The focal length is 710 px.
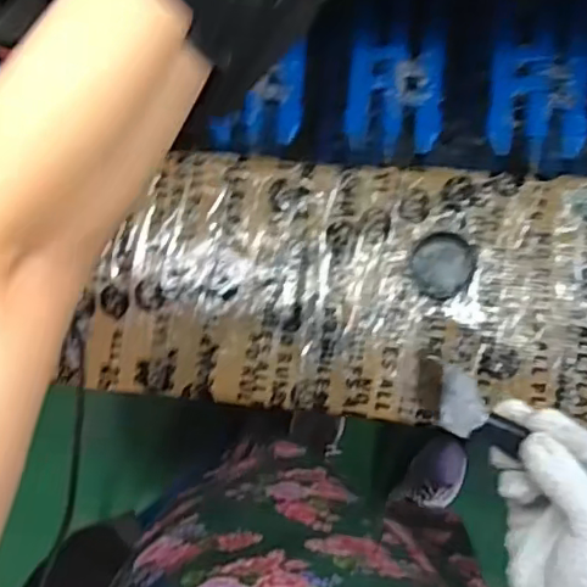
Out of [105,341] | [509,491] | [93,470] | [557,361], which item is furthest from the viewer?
[93,470]

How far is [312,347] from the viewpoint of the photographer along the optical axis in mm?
680

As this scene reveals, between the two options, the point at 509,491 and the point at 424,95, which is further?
the point at 424,95

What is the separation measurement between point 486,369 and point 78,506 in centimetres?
96.4

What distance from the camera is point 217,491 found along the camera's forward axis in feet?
2.090

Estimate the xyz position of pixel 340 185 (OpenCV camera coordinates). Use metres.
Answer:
(0.045, -0.103, 0.685)

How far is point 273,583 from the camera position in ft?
1.477

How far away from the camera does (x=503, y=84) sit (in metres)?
0.708

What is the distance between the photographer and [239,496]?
628 millimetres

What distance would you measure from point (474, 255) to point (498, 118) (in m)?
0.143

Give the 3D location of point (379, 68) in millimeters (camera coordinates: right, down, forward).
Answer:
(86, -227, 727)

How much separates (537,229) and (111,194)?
1.576 ft

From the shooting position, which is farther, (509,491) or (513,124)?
(513,124)

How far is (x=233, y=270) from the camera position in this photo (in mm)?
696

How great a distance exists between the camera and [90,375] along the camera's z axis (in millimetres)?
706

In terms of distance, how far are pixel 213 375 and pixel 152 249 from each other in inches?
5.56

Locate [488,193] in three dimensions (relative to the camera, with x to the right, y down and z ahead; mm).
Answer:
(181, -93, 666)

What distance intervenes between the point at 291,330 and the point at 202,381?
0.101 metres

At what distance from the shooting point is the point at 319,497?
2.042 feet

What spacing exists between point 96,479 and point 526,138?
3.353 ft

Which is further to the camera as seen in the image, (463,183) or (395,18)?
(395,18)

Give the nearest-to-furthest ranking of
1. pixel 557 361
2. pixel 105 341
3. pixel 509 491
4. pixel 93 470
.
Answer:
pixel 509 491 → pixel 557 361 → pixel 105 341 → pixel 93 470

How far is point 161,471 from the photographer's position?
1.363m
